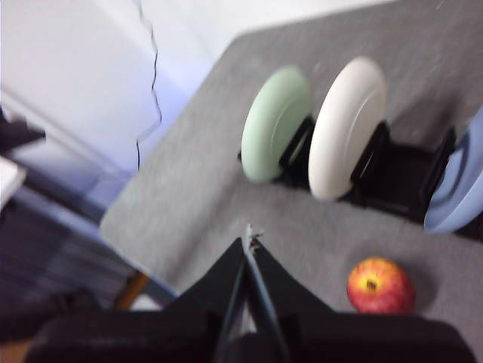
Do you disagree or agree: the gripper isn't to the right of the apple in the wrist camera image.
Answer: agree
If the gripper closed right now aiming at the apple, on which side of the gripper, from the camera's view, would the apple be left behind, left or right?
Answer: right
